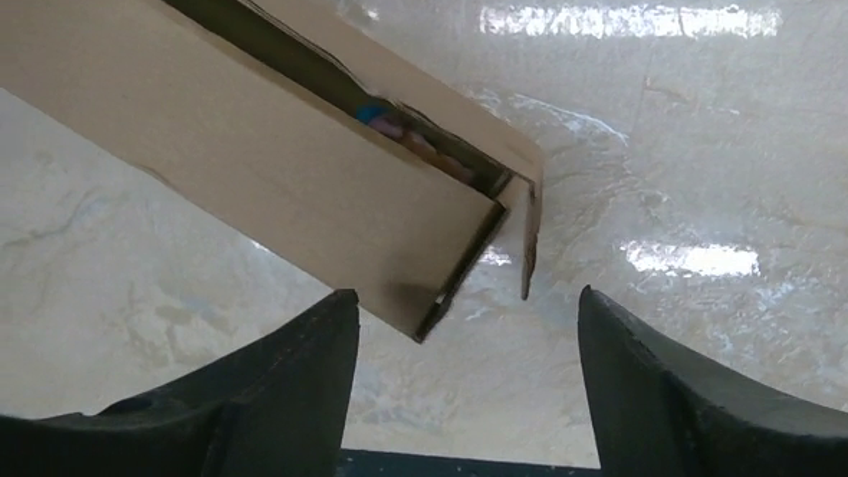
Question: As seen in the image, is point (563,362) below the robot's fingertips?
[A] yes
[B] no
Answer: [A]

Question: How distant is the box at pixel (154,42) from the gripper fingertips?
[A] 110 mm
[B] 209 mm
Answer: [A]

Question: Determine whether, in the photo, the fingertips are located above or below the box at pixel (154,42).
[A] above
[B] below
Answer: [B]

